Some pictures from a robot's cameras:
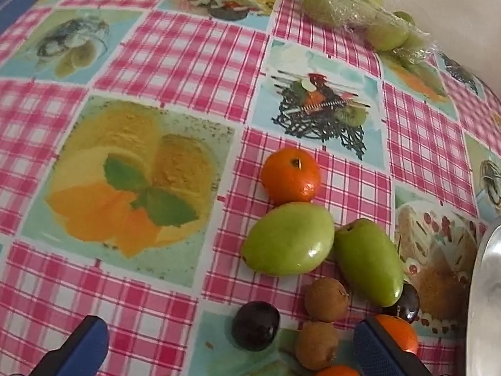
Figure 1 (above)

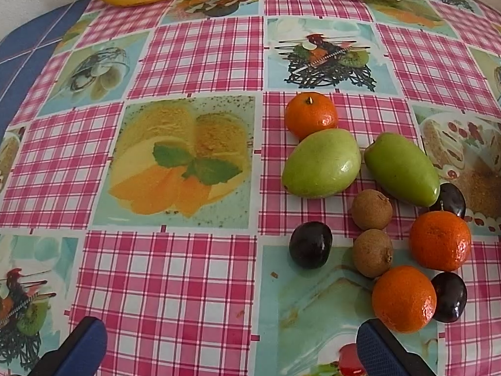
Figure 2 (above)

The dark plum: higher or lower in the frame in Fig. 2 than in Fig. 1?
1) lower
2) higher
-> 2
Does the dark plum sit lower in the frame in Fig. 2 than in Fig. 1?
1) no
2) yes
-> 1
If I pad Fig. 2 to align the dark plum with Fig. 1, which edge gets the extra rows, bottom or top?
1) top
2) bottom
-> 1
